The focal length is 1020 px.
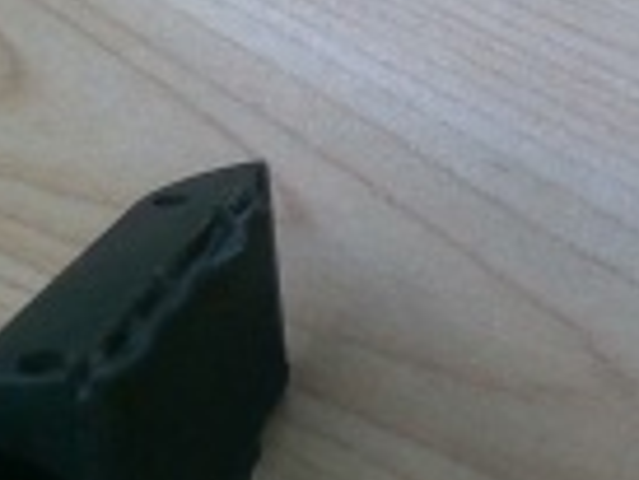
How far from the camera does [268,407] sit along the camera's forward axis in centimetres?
10.0

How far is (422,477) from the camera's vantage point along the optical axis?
10.1 centimetres

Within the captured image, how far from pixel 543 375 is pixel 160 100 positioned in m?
0.06

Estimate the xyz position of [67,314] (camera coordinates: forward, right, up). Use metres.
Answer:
(0.070, -0.015, -0.004)

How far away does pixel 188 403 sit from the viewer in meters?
0.07

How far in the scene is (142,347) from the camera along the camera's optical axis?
0.224 feet

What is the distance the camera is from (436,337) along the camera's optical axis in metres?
0.11

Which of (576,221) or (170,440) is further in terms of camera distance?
(576,221)

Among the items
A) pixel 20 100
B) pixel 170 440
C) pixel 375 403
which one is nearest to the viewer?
pixel 170 440

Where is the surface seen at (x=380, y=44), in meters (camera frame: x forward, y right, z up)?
(0.124, 0.007, 0.024)

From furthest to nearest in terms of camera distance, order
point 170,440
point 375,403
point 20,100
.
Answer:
point 20,100
point 375,403
point 170,440

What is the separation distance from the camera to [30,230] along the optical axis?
0.12 m

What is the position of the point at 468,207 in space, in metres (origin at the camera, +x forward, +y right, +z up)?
(0.112, 0.017, 0.004)

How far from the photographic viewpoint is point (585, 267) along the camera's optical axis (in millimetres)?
106

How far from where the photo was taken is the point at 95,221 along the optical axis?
0.12m

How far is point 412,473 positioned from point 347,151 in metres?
0.04

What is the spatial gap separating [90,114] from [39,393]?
69 millimetres

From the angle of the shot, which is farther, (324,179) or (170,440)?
(324,179)

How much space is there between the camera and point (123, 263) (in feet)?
0.25

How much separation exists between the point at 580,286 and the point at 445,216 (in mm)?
17

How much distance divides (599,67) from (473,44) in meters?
0.02

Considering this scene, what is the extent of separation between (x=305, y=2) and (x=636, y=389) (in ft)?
0.21

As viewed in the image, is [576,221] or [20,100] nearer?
[576,221]
